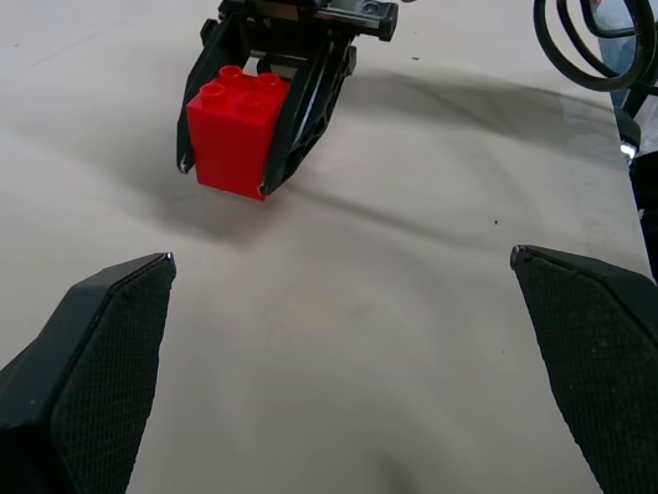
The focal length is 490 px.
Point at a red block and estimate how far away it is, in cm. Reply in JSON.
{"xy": [234, 111], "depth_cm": 18.8}
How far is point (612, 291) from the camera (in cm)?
7.3
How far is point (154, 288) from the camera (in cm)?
9.2
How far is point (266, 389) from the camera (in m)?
0.158
